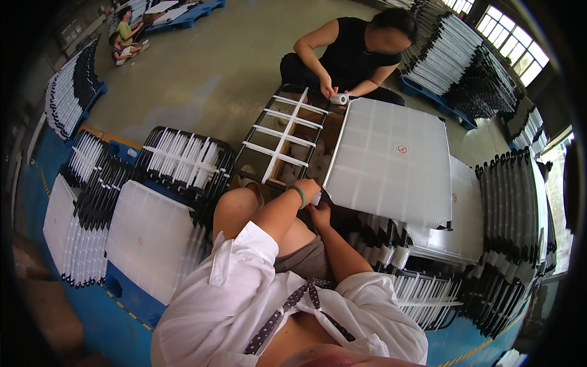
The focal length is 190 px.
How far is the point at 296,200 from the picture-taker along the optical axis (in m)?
0.482

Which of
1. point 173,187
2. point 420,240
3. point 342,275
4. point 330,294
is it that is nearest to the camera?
point 330,294

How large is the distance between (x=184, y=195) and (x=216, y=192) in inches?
6.90

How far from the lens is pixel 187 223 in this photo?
2.239 feet

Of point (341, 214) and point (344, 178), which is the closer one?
point (344, 178)

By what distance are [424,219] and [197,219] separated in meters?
0.833

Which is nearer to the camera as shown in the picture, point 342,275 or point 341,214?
point 342,275

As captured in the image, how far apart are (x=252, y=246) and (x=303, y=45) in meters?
0.880

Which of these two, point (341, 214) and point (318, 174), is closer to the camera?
point (341, 214)

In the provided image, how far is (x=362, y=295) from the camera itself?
310 mm

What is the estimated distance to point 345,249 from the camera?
46.4cm

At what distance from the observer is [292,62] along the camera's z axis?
0.817m

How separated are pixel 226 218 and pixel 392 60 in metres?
1.080

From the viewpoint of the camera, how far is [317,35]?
2.183ft

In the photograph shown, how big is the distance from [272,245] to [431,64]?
1936mm

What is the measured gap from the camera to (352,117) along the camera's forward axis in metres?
0.721

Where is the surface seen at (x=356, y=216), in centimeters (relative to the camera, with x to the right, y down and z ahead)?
(28.2, 12.7, 76.8)

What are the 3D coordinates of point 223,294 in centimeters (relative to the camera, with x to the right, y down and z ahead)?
(-8.8, 14.1, 20.6)

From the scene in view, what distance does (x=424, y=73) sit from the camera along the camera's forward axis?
1170 mm

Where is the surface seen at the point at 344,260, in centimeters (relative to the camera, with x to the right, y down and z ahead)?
(13.7, 18.6, 43.7)

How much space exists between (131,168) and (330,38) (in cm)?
123.1

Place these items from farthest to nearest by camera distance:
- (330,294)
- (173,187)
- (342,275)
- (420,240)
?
(173,187) > (420,240) > (342,275) > (330,294)

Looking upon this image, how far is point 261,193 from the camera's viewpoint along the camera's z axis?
965 mm
